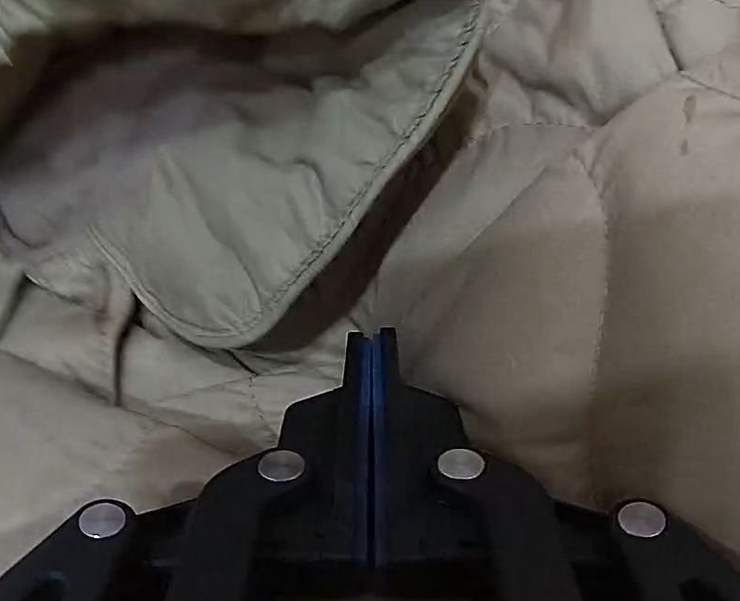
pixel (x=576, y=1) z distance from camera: 10.4 cm.
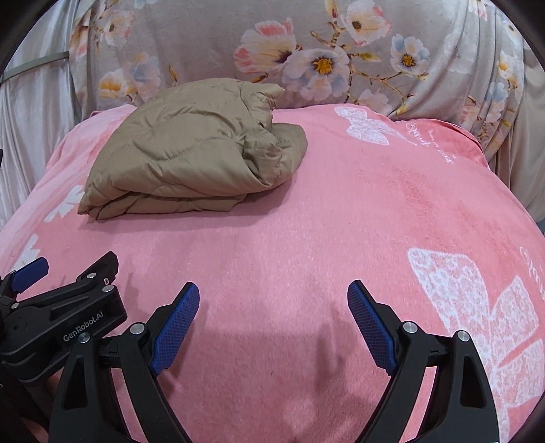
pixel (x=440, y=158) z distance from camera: 39.7 cm.
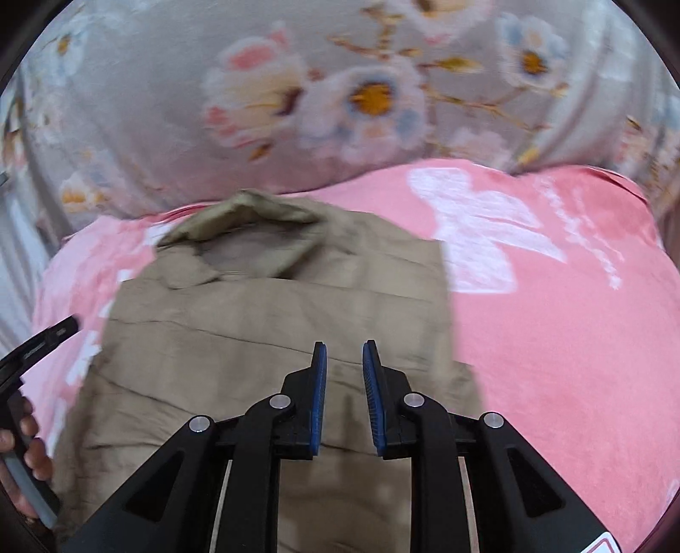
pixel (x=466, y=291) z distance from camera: 27.0 cm.
